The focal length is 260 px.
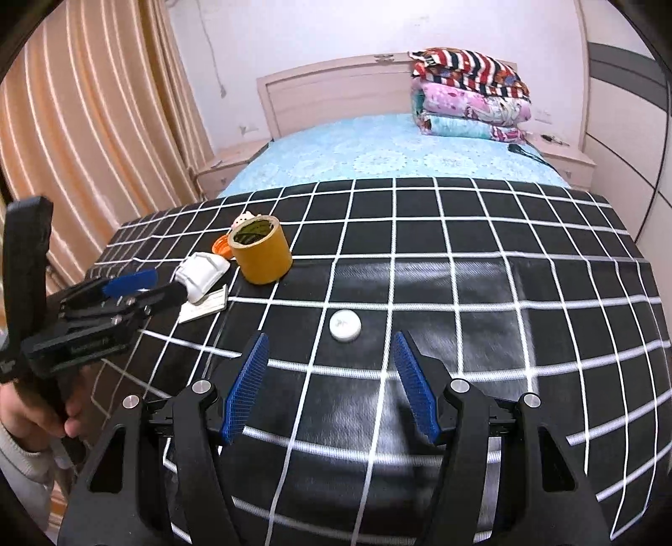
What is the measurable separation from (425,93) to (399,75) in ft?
1.398

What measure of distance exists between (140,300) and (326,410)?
0.145 meters

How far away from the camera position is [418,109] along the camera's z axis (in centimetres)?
110.5

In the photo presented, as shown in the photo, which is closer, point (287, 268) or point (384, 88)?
point (287, 268)

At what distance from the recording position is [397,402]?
0.397 feet

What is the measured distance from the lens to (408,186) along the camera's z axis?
242 millimetres

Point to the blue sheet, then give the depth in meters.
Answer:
(391, 156), 0.896 meters

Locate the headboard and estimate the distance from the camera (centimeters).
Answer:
[328,88], 127.2 centimeters

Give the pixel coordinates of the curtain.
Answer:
[97, 139]

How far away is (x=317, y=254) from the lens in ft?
0.671

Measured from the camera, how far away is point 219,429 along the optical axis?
2.61 inches

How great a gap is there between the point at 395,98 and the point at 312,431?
5.500 ft

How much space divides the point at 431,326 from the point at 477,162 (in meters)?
0.908

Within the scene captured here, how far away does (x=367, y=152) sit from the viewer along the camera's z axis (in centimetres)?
95.3

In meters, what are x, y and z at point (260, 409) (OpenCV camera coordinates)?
(-0.044, 0.078, 0.132)

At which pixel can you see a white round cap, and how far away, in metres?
(345,324), 0.151 metres

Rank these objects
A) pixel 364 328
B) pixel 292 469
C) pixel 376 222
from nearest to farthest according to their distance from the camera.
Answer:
pixel 292 469 → pixel 364 328 → pixel 376 222

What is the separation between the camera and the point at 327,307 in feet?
0.556

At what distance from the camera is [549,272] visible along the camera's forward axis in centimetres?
14.5

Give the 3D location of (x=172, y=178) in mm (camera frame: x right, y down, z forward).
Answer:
(-1006, -607, 1284)
